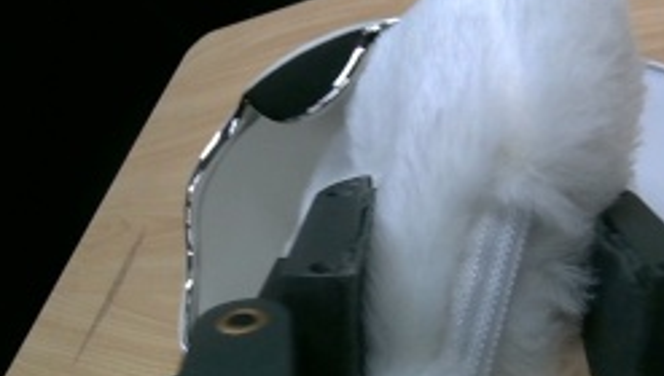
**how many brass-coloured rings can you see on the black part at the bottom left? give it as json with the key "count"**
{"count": 1}

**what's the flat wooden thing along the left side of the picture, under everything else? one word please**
table

**Let me know the depth of the white fluffy pouch at (501, 141). (in mm)**
80 millimetres

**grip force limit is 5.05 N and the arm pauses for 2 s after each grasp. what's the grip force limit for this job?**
5.05 N

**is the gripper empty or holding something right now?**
it's holding something white and fluffy.

